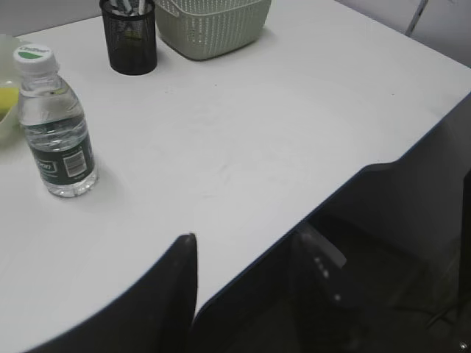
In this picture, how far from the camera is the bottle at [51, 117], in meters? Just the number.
0.338
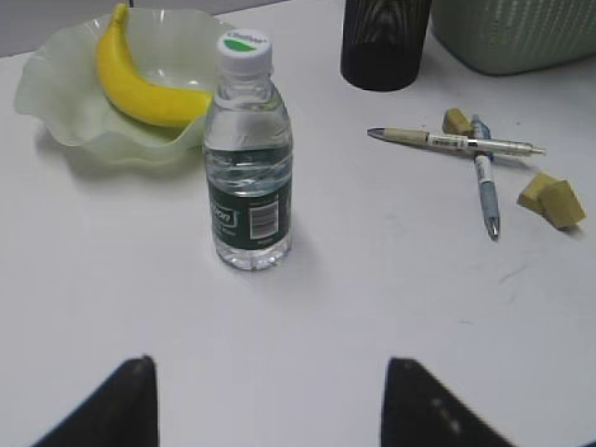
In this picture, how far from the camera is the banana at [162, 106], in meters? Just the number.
0.537
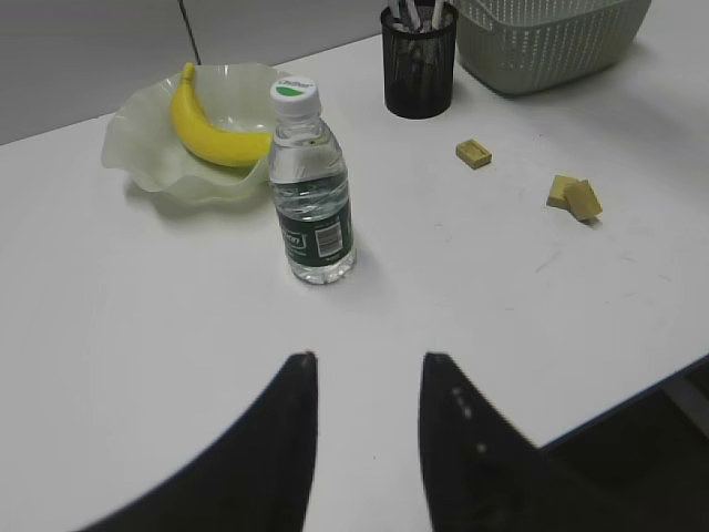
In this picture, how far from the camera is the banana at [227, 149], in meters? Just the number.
0.537
